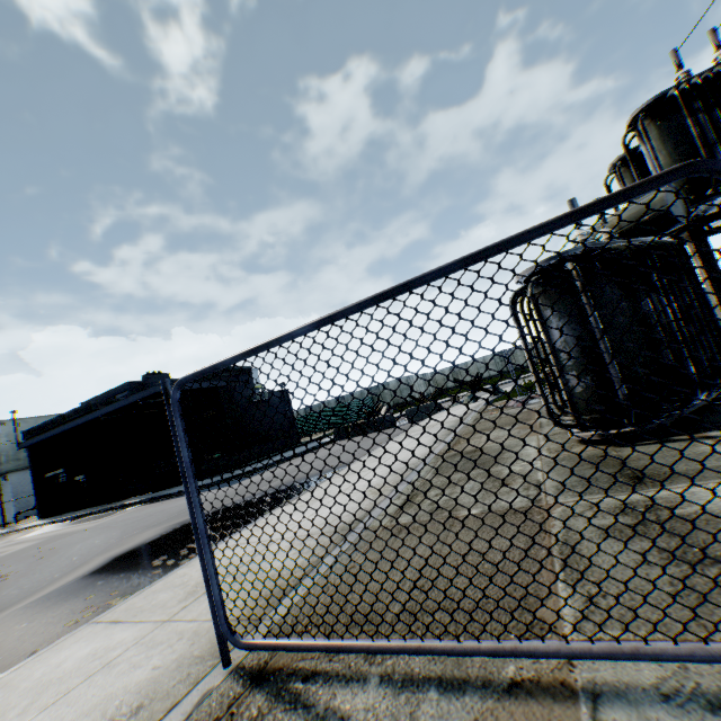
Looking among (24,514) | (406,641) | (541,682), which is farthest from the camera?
(24,514)

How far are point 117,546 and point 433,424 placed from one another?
11247 millimetres

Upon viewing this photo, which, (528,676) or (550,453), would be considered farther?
(550,453)

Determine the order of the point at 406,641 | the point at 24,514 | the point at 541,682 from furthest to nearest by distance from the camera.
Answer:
1. the point at 24,514
2. the point at 406,641
3. the point at 541,682

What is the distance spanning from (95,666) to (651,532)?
16.0 ft

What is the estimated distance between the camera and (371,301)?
2141mm

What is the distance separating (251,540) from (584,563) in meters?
4.81

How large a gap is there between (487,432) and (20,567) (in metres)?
14.1

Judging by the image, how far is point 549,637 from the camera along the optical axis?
2072mm

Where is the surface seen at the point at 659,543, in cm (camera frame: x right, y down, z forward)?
(219, 134, 264)

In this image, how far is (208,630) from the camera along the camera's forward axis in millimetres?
3283

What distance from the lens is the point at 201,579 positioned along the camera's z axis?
15.3 feet

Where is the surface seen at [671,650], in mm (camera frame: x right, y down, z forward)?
(1353, 1260, 1566)

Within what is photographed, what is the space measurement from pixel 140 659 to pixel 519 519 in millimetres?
3716

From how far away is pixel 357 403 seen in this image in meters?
39.4

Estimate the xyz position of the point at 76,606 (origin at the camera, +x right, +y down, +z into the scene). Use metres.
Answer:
(-4.47, 3.87, 5.66)

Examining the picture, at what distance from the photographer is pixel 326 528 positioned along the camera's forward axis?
17.2 feet

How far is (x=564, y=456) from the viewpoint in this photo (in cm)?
539

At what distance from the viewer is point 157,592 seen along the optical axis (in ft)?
15.3

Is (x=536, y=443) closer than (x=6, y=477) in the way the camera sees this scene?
Yes

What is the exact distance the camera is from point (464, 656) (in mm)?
2113

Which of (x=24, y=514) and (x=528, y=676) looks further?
(x=24, y=514)

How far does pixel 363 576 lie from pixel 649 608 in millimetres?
2246
